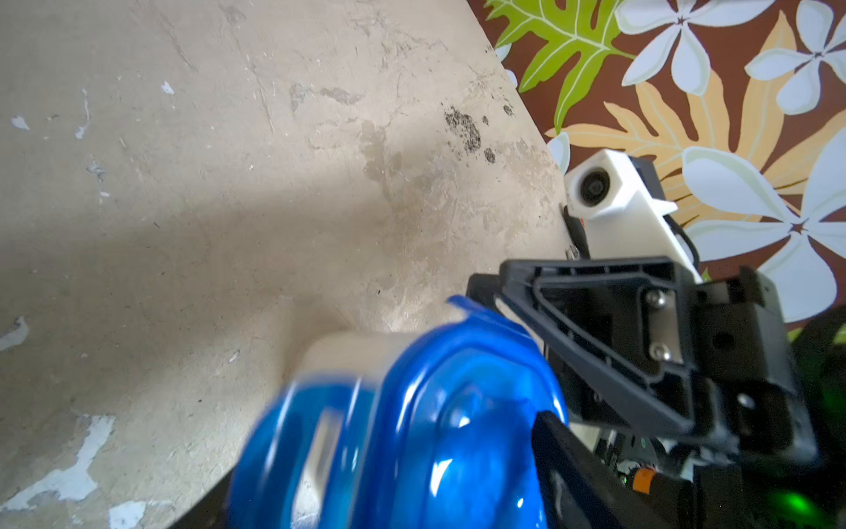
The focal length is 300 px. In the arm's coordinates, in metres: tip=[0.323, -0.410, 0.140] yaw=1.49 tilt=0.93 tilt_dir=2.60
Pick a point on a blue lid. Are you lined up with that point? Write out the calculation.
Blue lid: pixel (435, 412)
Where the gripper would land if lowered straight down: (421, 429)
Offset right in the image ≈ -0.007 m (measured parallel to the ground, though from here the point appears right of the landing spot)
Offset up in the image ≈ 0.007 m
Image right, in the arm's axes = (cos(yaw), sin(yaw)) = (cos(1.49), sin(1.49)) = (0.081, 0.997)
Image up, in the arm's axes = (-sin(yaw), cos(yaw)) = (-0.997, 0.081)
Move = offset right * image right + offset up * image up = -0.007 * (0.081, 0.997) + 0.007 * (-0.997, 0.081) = (-0.008, -0.006) m
Target = tip + move = (0.323, -0.410) + (-0.008, -0.006) = (0.315, -0.416) m
Length of the move = sqrt((-0.008)^2 + (-0.006)^2) = 0.010 m
Lined up (within 0.02 m)? 0.010 < 0.02, so yes
